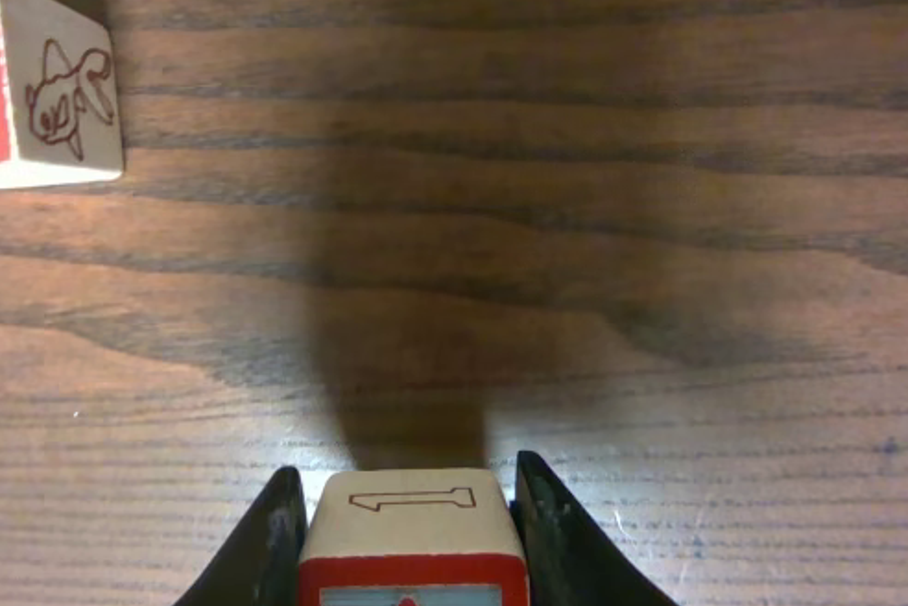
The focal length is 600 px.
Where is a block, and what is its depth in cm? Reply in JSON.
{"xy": [412, 560], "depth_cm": 7.8}
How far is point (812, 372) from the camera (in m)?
0.108
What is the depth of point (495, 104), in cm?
10.9
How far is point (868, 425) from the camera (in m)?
0.108
